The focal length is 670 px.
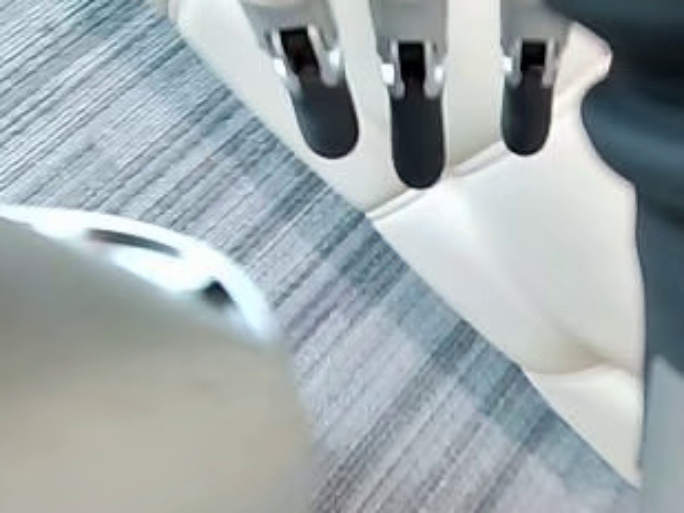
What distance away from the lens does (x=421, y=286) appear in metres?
0.642

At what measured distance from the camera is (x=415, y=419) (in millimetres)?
629

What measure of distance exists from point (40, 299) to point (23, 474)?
3.3cm

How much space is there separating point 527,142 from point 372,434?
0.490m

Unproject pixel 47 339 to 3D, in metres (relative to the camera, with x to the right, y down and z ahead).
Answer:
(-0.054, 0.016, 0.142)

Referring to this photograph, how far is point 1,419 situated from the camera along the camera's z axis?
5.18 inches

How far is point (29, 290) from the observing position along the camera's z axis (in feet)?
0.476

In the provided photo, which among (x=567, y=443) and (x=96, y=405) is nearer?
(x=96, y=405)

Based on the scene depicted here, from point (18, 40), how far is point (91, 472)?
52.9 cm

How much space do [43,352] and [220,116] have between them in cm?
49.5

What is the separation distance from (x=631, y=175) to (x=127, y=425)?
11.8cm

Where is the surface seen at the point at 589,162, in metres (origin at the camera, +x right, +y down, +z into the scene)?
(0.118, -0.046, 0.306)

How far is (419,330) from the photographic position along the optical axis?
63.7cm

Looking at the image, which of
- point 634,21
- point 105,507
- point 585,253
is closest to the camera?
point 634,21

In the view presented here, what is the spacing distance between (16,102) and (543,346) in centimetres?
44.0

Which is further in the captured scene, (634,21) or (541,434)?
(541,434)

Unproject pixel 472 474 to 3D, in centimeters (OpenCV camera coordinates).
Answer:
(12.7, 21.3, 63.8)

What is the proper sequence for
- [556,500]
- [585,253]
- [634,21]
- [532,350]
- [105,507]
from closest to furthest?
[634,21] < [105,507] < [585,253] < [532,350] < [556,500]

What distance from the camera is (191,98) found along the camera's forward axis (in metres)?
0.610

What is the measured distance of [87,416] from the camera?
0.465 feet

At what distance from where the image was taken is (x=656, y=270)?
0.066 meters

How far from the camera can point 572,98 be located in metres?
0.295
